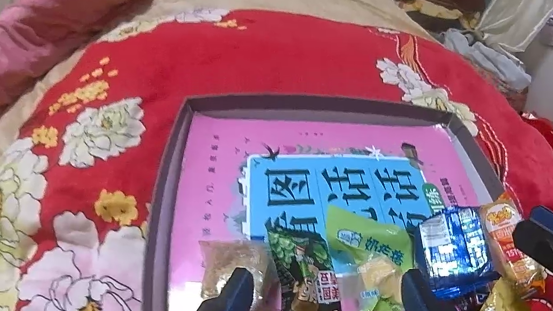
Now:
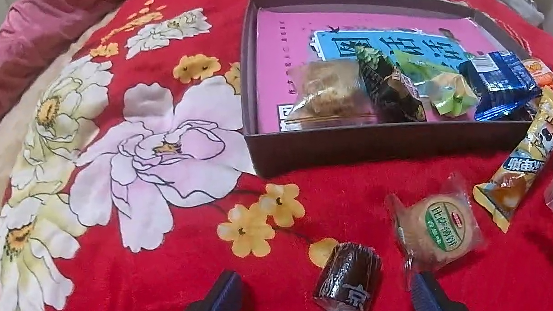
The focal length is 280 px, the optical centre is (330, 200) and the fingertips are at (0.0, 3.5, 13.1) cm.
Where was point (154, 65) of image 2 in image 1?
[78, 191]
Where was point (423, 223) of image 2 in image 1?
out of view
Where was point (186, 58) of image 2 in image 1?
[105, 194]
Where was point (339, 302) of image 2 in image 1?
out of view
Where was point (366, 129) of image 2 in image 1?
out of view
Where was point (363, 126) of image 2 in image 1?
out of view
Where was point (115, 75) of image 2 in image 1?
[48, 184]
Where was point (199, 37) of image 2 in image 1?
[122, 158]
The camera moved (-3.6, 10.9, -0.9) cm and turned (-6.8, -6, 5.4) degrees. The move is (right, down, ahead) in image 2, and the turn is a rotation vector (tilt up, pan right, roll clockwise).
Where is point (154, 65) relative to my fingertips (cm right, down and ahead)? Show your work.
Match in image 1: (78, 191)
Lens distortion: too large to triangulate
Depth by eye: about 19.0 cm
Right of the camera: about -15.5 cm
Down from the camera: about -12.0 cm
From the fingertips = (right, down, depth) - fingertips = (-15.5, -12.0, 19.0) - (0.0, 3.5, 13.1) = (-15.5, -15.5, 5.9) cm
Is that point where the fingertips would close? no
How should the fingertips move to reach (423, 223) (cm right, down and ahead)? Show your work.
Match in image 1: out of view, so can't triangulate
Depth by eye: about 13.2 cm
Right of the camera: about 4.6 cm
Down from the camera: about 1.1 cm
From the fingertips = (right, down, depth) - fingertips = (4.6, 1.1, 13.2) - (0.0, 3.5, 13.1) = (4.6, -2.4, 0.1) cm
Is that point where the fingertips would close? no
